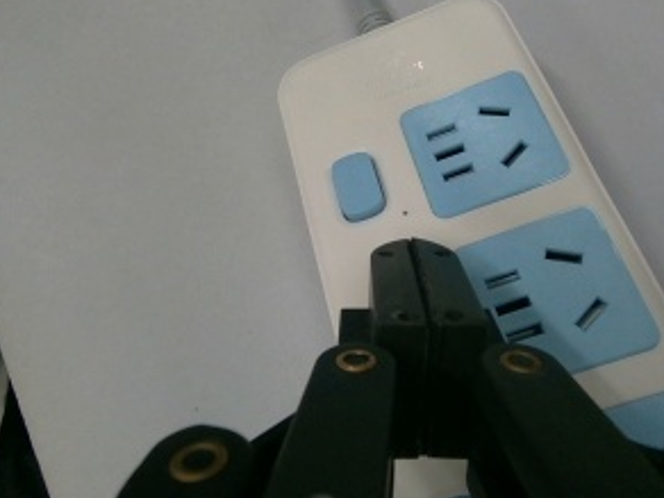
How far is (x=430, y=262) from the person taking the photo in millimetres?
87

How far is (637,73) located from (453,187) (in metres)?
0.079

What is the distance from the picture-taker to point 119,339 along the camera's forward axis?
168 millimetres

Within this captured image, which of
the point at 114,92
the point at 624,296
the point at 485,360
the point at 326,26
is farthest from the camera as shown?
the point at 114,92

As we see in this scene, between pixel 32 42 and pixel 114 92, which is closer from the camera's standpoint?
pixel 114 92

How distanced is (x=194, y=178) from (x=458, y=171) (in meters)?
0.102

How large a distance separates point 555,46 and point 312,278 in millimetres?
109

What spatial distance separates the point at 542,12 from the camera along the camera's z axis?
0.162m

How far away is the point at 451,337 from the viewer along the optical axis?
0.235ft

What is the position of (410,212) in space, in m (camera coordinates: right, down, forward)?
(0.019, -0.009, 0.120)

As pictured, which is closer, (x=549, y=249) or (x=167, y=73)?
(x=549, y=249)

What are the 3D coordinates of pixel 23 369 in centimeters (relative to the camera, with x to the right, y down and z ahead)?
(-10.6, 4.2, 17.6)

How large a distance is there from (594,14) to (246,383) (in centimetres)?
16.2

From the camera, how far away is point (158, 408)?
15.5cm

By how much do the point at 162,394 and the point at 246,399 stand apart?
0.095 feet

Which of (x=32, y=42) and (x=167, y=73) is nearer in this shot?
(x=167, y=73)

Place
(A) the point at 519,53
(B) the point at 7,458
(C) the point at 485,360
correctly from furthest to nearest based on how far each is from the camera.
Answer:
(B) the point at 7,458
(A) the point at 519,53
(C) the point at 485,360

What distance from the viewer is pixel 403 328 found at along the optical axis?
72 millimetres

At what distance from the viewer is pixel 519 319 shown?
0.340ft

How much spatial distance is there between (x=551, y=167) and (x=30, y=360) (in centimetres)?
17.8

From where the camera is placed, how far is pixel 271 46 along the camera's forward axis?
0.637ft

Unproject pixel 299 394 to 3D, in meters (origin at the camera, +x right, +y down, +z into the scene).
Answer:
(-0.009, 0.042, 0.143)

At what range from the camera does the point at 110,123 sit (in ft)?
0.678
